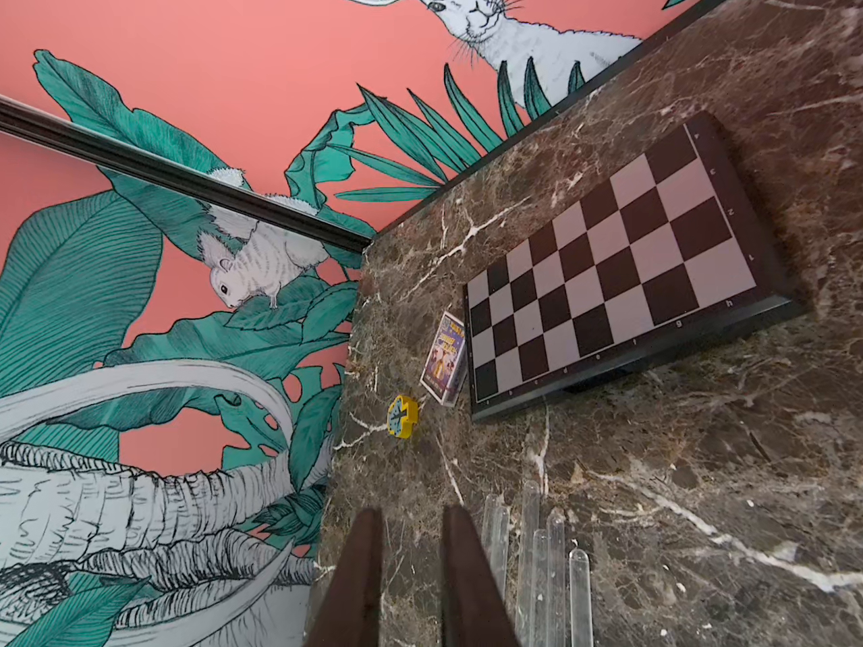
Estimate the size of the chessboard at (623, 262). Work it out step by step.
True span: about 26.8 cm
Edge pixels: (468, 322), (756, 211)
Span in the image = sqrt((756 - 468)^2 + (322 - 211)^2) = 309 px
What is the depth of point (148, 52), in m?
0.570
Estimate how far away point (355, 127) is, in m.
0.640
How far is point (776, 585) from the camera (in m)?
0.244
